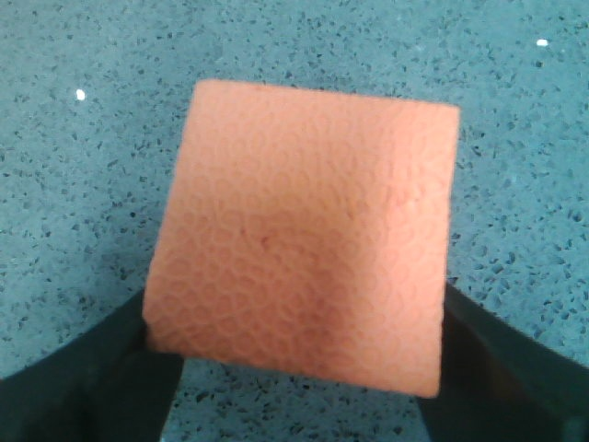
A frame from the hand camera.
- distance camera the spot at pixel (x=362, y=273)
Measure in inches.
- Roughly 3.5 inches
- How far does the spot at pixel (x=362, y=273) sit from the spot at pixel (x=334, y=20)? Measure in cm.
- Roughly 11.9 centimetres
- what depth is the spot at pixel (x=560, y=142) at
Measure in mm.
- Roughly 153 millimetres
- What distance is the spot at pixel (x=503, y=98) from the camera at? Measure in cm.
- Roughly 15.9 centimetres
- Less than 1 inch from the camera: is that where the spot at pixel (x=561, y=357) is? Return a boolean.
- False
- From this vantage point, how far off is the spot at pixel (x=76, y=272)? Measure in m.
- Roughly 0.160 metres
